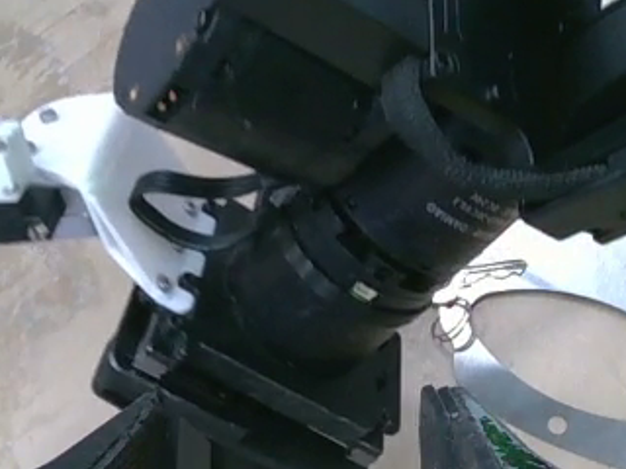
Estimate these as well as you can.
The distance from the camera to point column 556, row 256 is forty centimetres.
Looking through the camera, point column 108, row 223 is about twenty-five centimetres away.
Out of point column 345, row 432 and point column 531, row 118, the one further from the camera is point column 345, row 432.
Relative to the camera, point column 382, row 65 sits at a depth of eighteen centimetres.
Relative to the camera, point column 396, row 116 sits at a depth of eighteen centimetres.
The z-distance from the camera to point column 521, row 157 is nineteen centimetres.
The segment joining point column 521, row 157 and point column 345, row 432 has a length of twelve centimetres.
